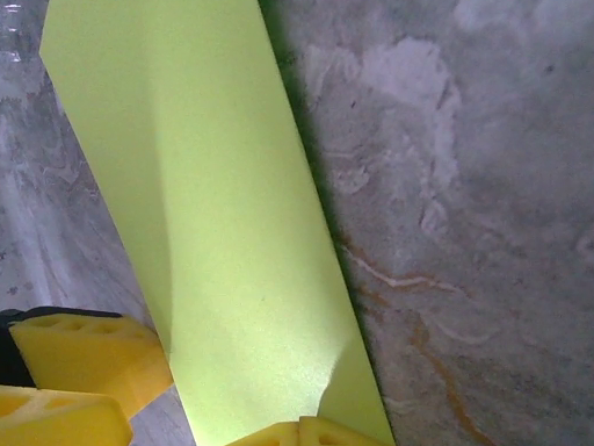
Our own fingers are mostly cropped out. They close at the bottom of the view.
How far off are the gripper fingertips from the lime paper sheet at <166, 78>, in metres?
0.080 m.
